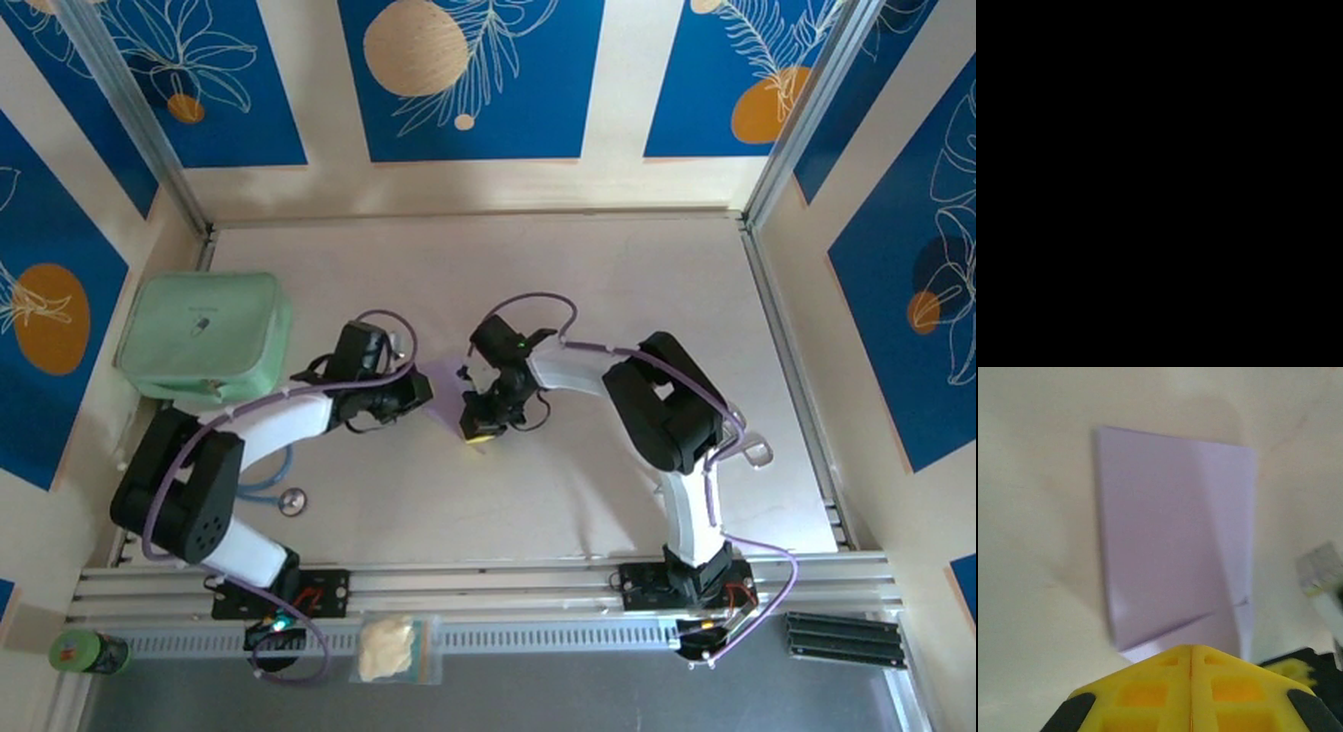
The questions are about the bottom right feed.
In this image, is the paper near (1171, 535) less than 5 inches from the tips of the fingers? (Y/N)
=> Y
